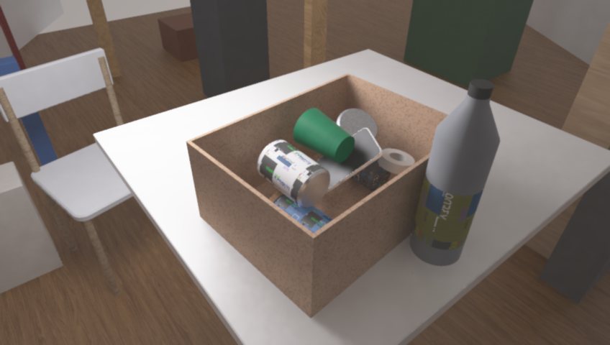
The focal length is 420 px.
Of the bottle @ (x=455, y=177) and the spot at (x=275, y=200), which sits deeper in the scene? Probably the spot at (x=275, y=200).
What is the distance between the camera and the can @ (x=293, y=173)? 0.667 m or so.
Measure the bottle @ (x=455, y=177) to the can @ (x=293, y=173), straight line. Straight line: 0.242 m.
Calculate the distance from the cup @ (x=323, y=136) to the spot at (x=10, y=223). I'd say 1.510 m.
